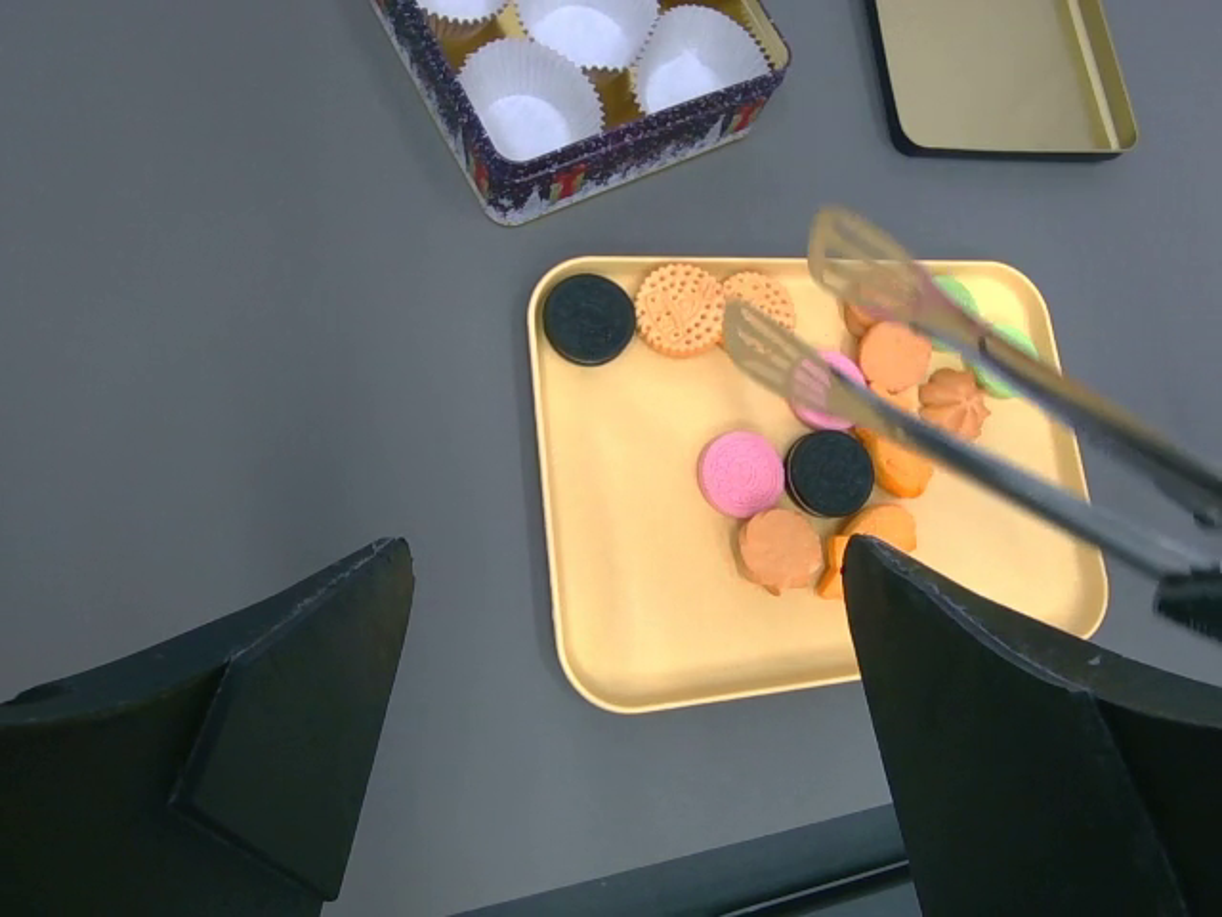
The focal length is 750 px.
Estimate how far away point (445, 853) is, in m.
0.32
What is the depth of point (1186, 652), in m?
0.42
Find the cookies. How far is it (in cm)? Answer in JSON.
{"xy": [741, 472], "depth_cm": 37.2}
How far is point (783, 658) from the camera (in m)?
0.37
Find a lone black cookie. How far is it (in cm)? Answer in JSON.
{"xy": [589, 318], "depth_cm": 36.4}
